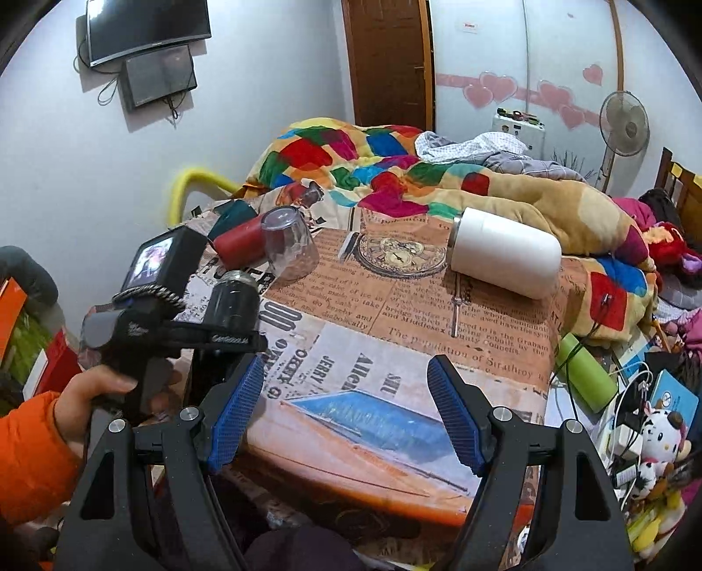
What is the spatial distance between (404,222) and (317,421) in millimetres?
449

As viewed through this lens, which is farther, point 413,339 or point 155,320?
point 413,339

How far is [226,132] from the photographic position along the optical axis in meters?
1.358

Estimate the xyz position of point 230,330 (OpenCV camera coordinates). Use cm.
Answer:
(-8.6, 3.1, 19.6)

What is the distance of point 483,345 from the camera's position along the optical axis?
262 millimetres

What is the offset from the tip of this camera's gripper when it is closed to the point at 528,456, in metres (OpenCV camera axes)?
(0.058, 0.016, -0.071)

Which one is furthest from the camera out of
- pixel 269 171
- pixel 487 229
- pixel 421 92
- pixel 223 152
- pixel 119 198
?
pixel 421 92

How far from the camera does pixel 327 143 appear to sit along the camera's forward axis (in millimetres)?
837

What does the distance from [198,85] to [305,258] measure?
1491 millimetres

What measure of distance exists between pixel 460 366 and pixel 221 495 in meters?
0.274

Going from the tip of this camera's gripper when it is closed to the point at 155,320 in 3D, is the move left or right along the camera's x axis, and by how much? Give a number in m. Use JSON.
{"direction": "left", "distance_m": 0.119}

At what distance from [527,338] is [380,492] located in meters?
0.226

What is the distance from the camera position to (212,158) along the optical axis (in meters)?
1.336

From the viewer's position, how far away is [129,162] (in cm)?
87.9

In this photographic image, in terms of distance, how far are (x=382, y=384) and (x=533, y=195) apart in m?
0.615

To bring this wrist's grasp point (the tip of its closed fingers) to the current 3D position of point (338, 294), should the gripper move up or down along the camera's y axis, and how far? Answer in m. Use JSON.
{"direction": "up", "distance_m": 0.031}

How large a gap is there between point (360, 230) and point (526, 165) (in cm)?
54.5

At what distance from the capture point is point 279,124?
175.1cm

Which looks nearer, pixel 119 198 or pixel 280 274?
pixel 280 274

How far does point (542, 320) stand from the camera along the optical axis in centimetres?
26.4

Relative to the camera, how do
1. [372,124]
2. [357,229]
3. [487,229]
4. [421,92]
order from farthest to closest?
[372,124]
[421,92]
[357,229]
[487,229]

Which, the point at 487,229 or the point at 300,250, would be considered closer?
the point at 487,229

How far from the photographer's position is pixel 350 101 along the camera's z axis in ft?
7.977

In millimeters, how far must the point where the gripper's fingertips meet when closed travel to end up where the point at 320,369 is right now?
155

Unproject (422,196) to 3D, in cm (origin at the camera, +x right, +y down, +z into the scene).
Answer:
(21.5, -25.1, 67.6)

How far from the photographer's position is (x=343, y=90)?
2349 mm

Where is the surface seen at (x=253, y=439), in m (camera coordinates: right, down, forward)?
(-0.087, 0.147, 0.228)
